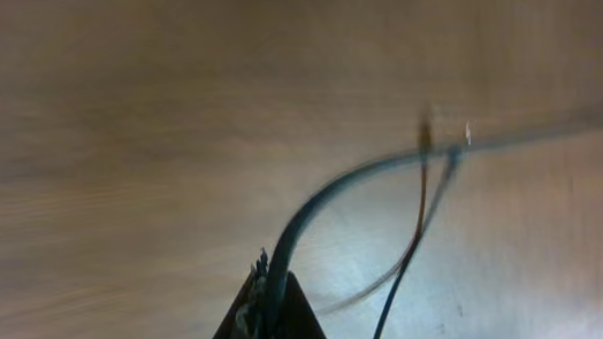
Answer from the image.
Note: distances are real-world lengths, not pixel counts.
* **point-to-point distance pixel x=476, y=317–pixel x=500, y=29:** 10.1 inches
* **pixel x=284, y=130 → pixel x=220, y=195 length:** 2.2 inches
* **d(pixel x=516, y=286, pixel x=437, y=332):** 4.3 inches
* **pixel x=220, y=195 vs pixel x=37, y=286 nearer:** pixel x=37, y=286
